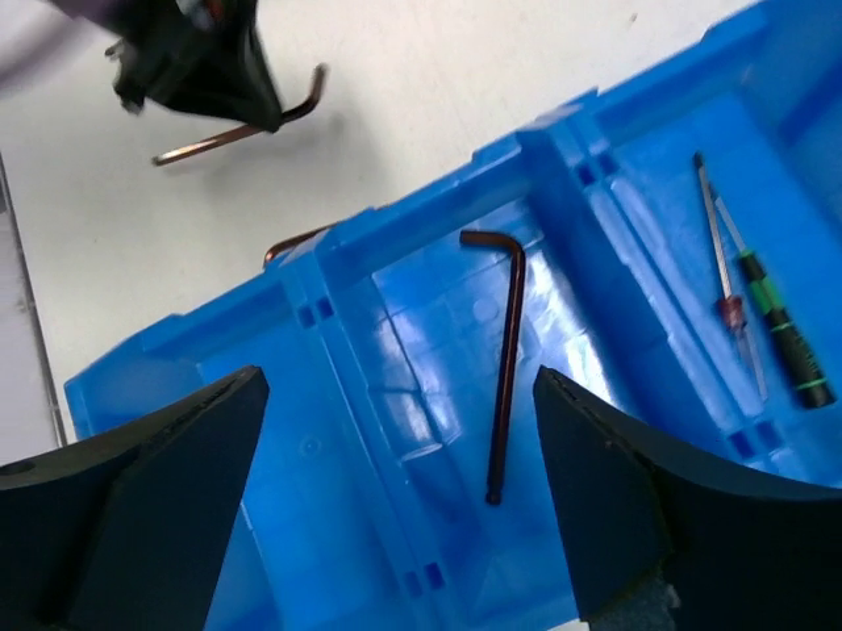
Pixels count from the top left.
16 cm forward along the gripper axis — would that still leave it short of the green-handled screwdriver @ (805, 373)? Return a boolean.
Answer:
false
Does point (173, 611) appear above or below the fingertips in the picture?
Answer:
below
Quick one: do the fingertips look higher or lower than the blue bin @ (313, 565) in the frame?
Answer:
higher
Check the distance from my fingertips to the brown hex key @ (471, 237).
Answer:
about 21.9 cm
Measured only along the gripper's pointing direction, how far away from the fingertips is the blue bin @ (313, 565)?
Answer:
about 1.0 cm
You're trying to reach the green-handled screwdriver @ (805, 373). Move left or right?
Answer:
right
